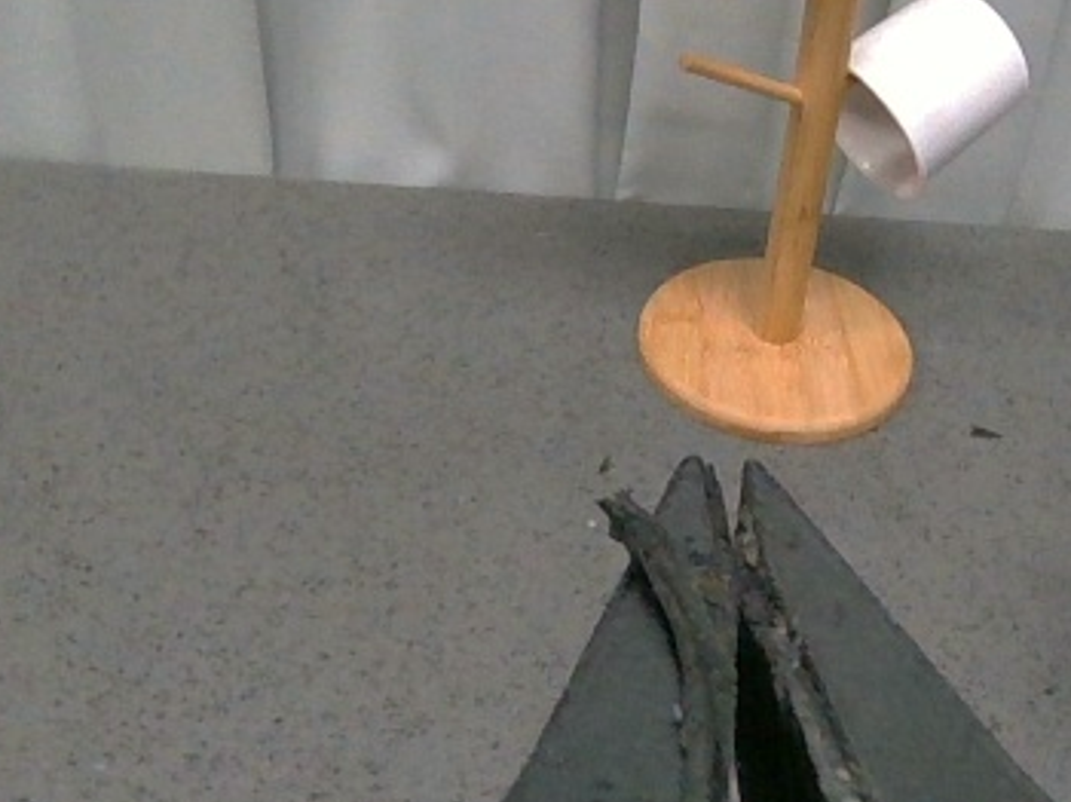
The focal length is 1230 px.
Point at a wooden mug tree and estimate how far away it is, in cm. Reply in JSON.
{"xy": [766, 344], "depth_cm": 57.6}
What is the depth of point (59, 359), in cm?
55.4
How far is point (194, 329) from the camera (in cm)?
57.9
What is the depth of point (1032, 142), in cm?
68.6
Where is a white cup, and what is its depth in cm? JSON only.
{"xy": [937, 68], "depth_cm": 50.2}
